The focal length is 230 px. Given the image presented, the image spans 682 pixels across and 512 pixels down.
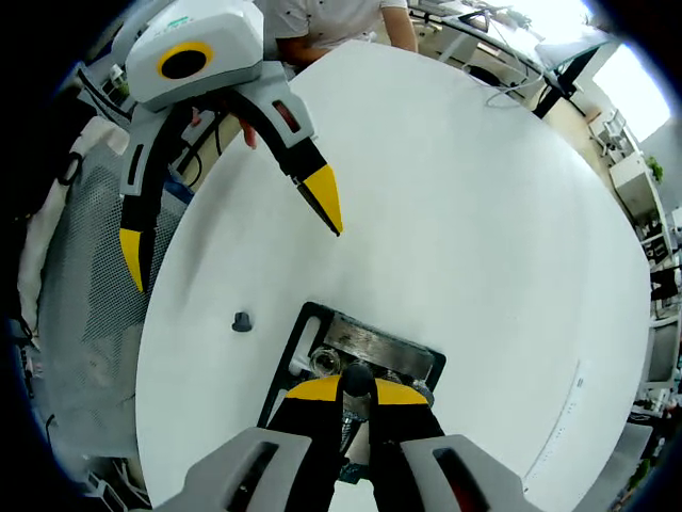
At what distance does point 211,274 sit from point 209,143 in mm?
1373

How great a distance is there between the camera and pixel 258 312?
194mm

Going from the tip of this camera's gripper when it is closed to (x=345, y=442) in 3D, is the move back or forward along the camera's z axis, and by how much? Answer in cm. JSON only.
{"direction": "forward", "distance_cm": 1.9}

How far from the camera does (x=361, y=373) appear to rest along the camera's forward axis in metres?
0.121

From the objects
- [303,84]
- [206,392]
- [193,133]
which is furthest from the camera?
[193,133]

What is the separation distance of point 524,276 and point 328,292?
0.223 m

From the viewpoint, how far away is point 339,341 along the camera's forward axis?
5.88 inches

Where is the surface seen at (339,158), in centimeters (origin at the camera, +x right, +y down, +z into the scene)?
(-1.3, -12.2, 22.5)

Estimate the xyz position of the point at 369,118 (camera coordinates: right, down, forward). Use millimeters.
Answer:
(22, -191, 238)

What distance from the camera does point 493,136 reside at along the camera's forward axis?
24.6 centimetres

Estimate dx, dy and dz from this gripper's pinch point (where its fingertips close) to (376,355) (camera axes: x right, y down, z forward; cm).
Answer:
(1.3, -0.3, 2.3)

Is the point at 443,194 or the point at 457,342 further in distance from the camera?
the point at 443,194

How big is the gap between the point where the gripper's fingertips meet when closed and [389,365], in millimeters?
31

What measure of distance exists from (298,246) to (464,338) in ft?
0.597

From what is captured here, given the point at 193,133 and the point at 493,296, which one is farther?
the point at 193,133

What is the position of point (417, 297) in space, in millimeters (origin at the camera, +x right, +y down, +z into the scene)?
(60, 24, 201)

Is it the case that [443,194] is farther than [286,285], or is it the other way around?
[443,194]

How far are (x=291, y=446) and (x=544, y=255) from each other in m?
0.321

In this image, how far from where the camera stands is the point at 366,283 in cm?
20.2

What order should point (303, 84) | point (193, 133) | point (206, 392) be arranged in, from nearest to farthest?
1. point (206, 392)
2. point (303, 84)
3. point (193, 133)

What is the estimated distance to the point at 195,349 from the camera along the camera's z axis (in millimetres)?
184

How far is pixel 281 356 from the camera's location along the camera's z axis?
0.601ft

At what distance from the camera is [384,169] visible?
224mm

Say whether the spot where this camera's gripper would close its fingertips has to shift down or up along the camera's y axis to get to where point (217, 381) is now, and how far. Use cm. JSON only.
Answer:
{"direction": "down", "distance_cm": 5.0}

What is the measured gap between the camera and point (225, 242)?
0.205 metres

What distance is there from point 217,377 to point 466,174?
354 millimetres

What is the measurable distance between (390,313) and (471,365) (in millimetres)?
103
